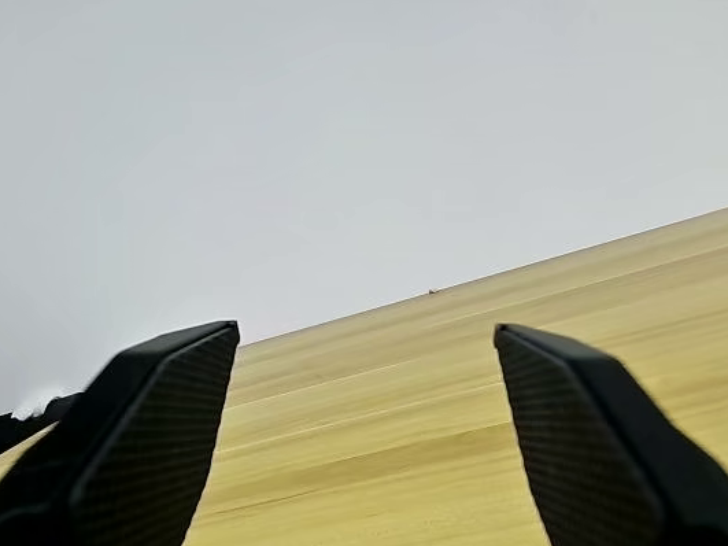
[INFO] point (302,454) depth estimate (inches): 13
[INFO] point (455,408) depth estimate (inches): 13
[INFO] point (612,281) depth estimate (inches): 21
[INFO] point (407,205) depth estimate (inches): 27
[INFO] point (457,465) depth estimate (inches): 10
